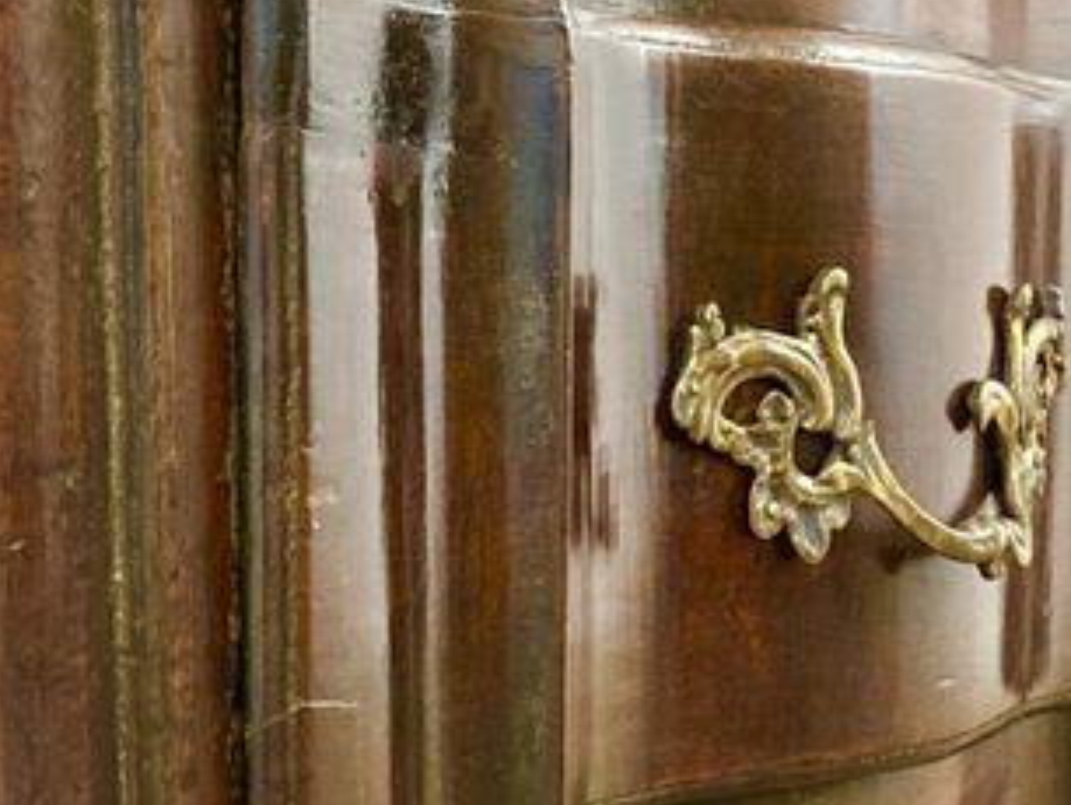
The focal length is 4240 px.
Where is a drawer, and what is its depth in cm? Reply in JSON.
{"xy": [638, 397], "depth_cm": 104.3}
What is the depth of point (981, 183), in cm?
114.9
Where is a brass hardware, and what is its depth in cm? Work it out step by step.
Pixel: (852, 442)
Edge pixels: (670, 404), (1048, 442)
Size in the image = sqrt((1048 - 670)**2 + (442 - 404)**2) = 380 px
Actual size ~ 9.7 cm
Depth = focal length * actual size / size in the image = 4240 * 9.7 / 380 = 108.2 cm
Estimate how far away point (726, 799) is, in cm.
111.6
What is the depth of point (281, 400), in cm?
93.3
